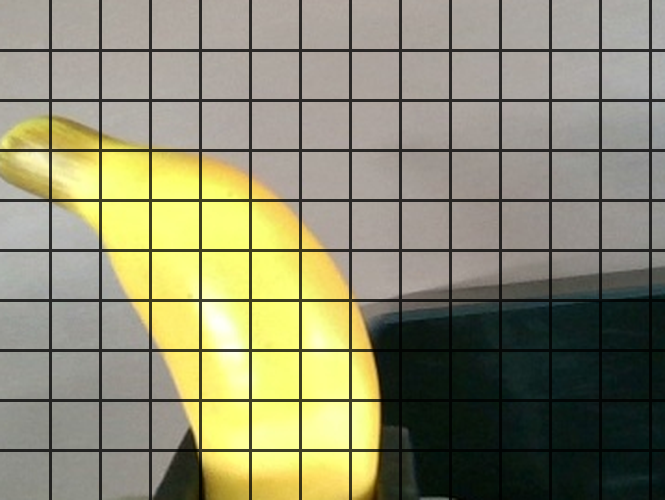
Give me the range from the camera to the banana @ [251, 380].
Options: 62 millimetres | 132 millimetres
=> 132 millimetres
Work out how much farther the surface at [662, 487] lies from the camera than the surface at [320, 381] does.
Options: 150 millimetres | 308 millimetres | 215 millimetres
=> 215 millimetres
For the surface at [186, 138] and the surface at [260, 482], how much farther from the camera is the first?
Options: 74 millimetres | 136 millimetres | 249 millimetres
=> 249 millimetres
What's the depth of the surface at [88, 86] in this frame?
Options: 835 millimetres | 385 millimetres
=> 385 millimetres
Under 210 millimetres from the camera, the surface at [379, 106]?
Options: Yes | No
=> No
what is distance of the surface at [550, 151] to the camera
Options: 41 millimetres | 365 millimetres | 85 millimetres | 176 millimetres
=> 365 millimetres
